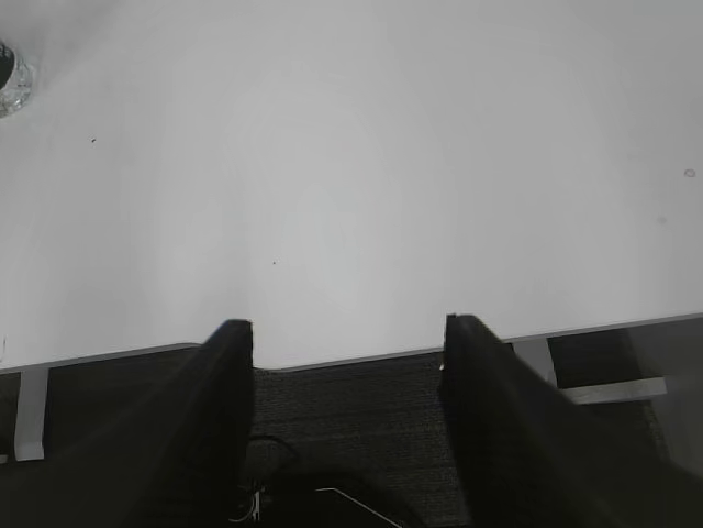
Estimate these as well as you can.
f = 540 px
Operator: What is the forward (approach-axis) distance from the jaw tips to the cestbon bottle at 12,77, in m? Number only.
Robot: 0.314
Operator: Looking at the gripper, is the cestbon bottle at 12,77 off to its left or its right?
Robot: left
